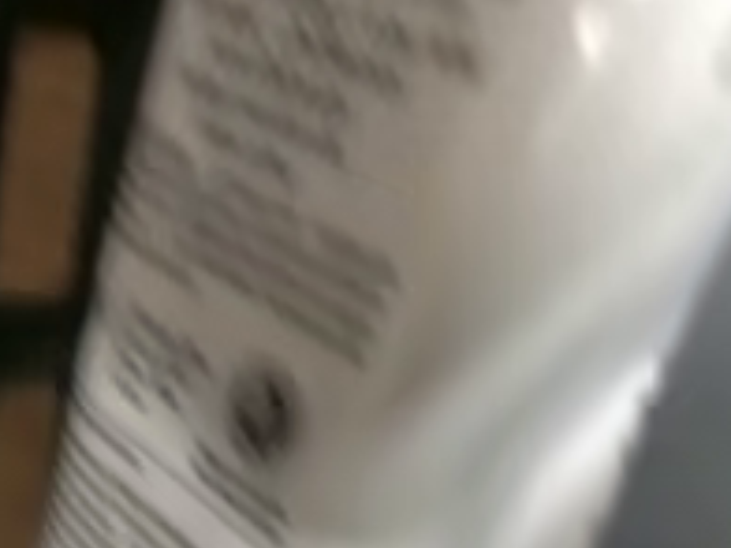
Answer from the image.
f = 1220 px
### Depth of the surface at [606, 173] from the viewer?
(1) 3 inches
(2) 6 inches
(1) 3 inches

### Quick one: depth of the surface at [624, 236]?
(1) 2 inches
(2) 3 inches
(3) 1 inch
(2) 3 inches

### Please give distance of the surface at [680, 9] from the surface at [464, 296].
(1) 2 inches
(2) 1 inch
(2) 1 inch

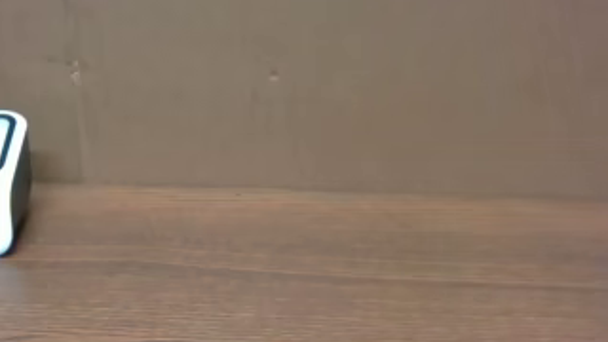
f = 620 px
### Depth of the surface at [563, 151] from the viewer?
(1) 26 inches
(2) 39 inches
(1) 26 inches

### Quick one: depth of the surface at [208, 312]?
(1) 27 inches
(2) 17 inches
(2) 17 inches

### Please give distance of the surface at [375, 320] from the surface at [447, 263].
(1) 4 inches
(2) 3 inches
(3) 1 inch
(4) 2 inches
(1) 4 inches

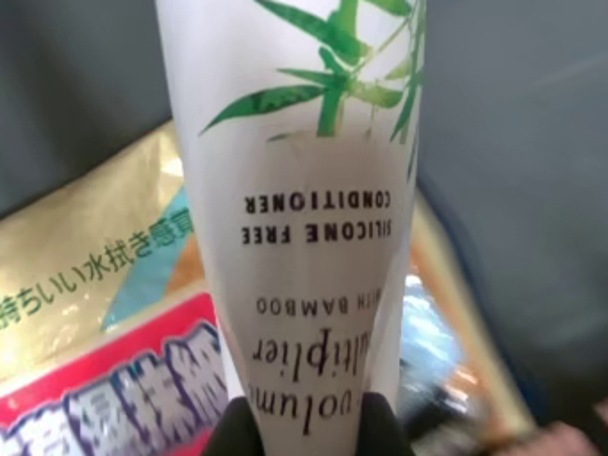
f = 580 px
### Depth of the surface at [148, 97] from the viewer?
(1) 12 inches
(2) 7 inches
(2) 7 inches

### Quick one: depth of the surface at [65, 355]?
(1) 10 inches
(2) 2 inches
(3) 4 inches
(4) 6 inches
(4) 6 inches

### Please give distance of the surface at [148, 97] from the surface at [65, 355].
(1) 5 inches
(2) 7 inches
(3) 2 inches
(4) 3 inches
(4) 3 inches

